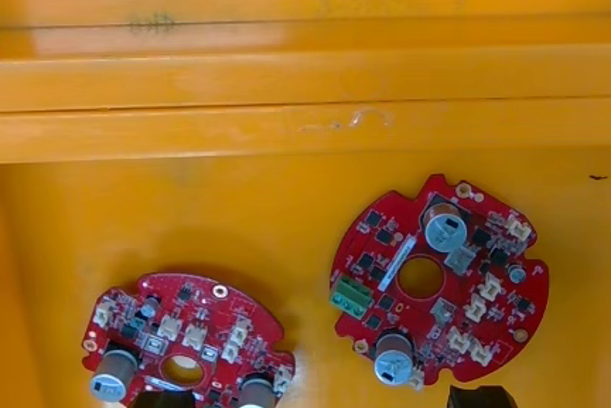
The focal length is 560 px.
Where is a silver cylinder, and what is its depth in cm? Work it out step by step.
Position in the image: (113, 373)
Edge pixels: (98, 368), (129, 383)
Span in the image = √((129 - 98)² + (383 - 368)²) = 34 px
Physical span ≈ 1.4 cm
Distance from the camera = focal length × physical span / span in the image = 560 × 1.4 / 34 = 23.1 cm
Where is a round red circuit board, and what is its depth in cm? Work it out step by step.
Position in the image: (219, 335)
Edge pixels: (86, 328), (293, 360)
Span in the image = √((293 - 86)² + (360 - 328)²) = 209 px
Physical span ≈ 9.1 cm
Distance from the camera = focal length × physical span / span in the image = 560 × 9.1 / 209 = 24.4 cm
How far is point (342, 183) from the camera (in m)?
0.234
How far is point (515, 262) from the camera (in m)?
0.232
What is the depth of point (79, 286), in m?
0.245
